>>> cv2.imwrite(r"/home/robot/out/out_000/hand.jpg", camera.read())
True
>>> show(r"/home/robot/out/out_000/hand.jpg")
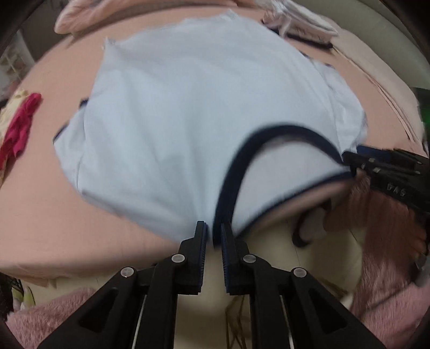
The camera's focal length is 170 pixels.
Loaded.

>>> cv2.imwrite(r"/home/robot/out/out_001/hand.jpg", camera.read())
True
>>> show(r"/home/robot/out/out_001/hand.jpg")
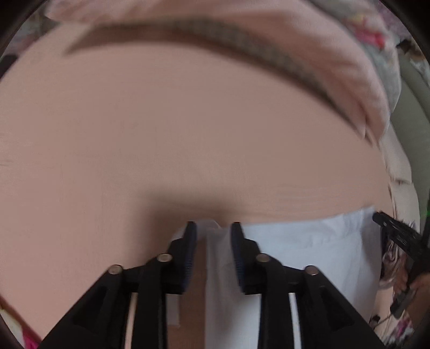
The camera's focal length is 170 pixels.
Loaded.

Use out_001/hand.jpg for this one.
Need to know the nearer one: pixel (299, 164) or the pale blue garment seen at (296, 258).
The pale blue garment seen at (296, 258).
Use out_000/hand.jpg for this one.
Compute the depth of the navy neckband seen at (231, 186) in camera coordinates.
13.2 cm.
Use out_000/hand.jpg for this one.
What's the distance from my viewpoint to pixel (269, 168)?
14.2 cm.
